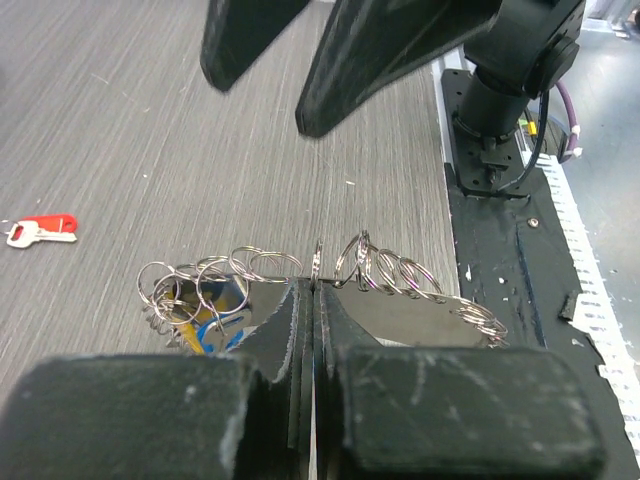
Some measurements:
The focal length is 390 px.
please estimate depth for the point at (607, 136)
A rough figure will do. around 45 cm
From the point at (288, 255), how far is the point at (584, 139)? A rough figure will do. around 37 cm
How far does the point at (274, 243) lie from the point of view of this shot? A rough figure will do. around 33 cm
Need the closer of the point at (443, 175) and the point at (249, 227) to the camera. the point at (249, 227)
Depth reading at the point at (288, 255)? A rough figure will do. around 32 cm
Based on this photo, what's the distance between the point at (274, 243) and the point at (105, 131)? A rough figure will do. around 22 cm
